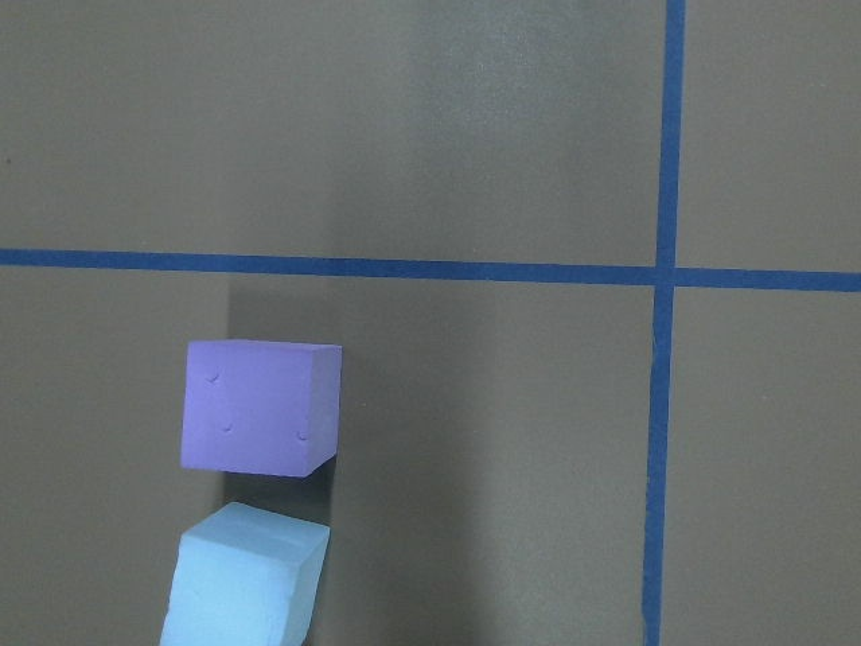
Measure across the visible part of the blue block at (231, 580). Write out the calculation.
Physical span: about 7.6 cm
Opposite edges: (175, 569), (315, 597)
Span in the image = sqrt((315 - 175)^2 + (597 - 569)^2) = 143 px
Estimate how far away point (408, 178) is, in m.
0.345
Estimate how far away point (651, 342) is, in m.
0.332
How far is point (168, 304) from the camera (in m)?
0.358
